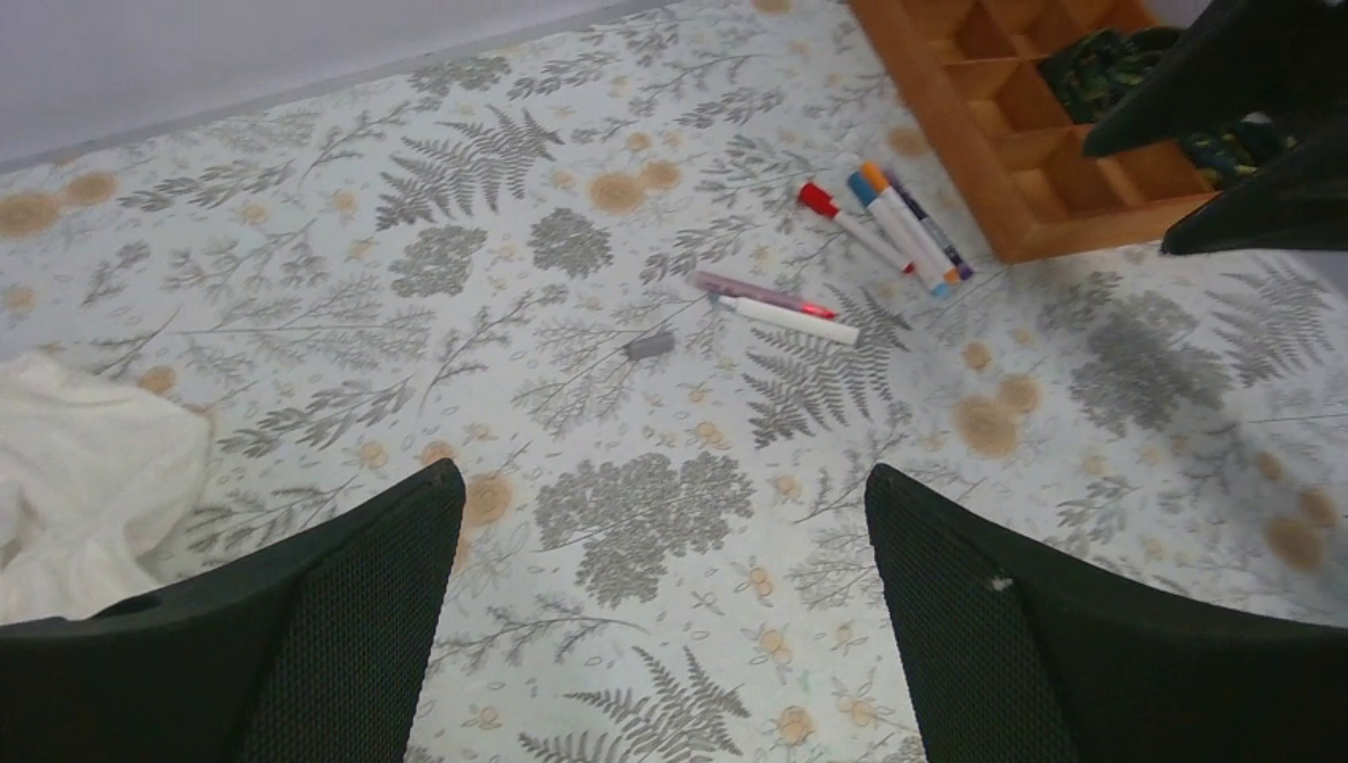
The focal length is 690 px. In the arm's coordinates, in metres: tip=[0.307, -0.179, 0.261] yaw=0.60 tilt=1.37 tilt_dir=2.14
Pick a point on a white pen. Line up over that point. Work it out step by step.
White pen: pixel (760, 310)
Going straight down, the gripper lands at: (608, 645)
Gap right in the image: about 0.094 m
Gap up in the image: about 0.219 m
Image right, in the arm's axes = (cos(yaw), sin(yaw)) = (cos(0.60), sin(0.60)) = (0.825, 0.565)
Image up, in the arm's axes = (-sin(yaw), cos(yaw)) = (-0.565, 0.825)
Move = gap right * image right + gap up * image up = 0.094 * (0.825, 0.565) + 0.219 * (-0.565, 0.825) = (-0.046, 0.234) m
New position = tip + move = (0.307, -0.179) + (-0.046, 0.234) = (0.261, 0.055) m
Length of the move = sqrt((-0.046)^2 + 0.234^2) = 0.238 m
Already lined up (within 0.02 m)? 0.238 >= 0.02, so no
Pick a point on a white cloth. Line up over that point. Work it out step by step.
White cloth: pixel (105, 445)
Going straight down, the gripper lands at: (608, 645)
Gap right in the image: about -0.281 m
Gap up in the image: about 0.094 m
Image right, in the arm's axes = (cos(yaw), sin(yaw)) = (cos(0.60), sin(0.60)) = (0.825, 0.565)
Image up, in the arm's axes = (-sin(yaw), cos(yaw)) = (-0.565, 0.825)
Move = gap right * image right + gap up * image up = -0.281 * (0.825, 0.565) + 0.094 * (-0.565, 0.825) = (-0.285, -0.081) m
New position = tip + move = (0.307, -0.179) + (-0.285, -0.081) = (0.022, -0.260) m
Length of the move = sqrt((-0.285)^2 + (-0.081)^2) = 0.296 m
Already lined up (within 0.02 m)? 0.296 >= 0.02, so no
